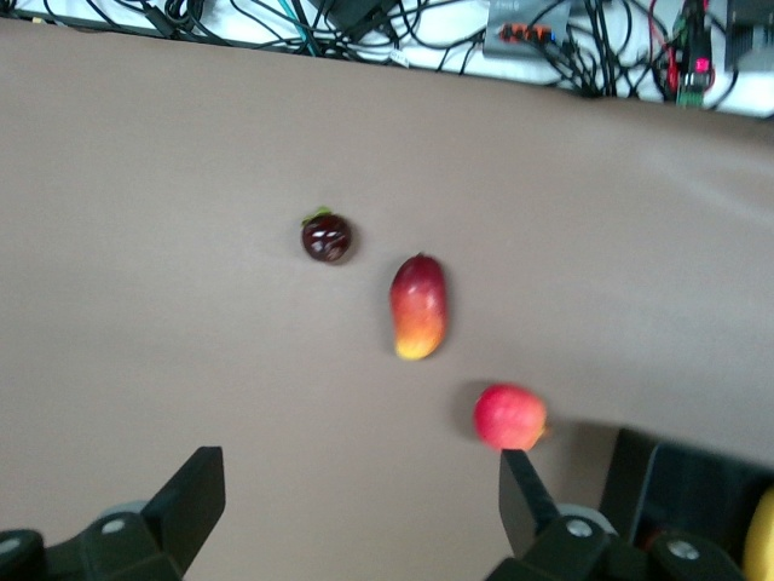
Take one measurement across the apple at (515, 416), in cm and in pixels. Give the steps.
Real size ≈ 7.9 cm
Edges: (473, 416), (546, 416)
Apparent size = 546 - 473 = 73 px
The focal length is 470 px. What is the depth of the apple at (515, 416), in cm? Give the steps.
Distance from the camera = focal length * real size / apparent size = 470 * 7.9 / 73 = 50.9 cm
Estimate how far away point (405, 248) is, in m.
0.586
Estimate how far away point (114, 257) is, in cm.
62.1
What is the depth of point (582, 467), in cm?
56.2
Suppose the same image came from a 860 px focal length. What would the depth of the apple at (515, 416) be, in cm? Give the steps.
Distance from the camera = focal length * real size / apparent size = 860 * 7.9 / 73 = 93.1 cm
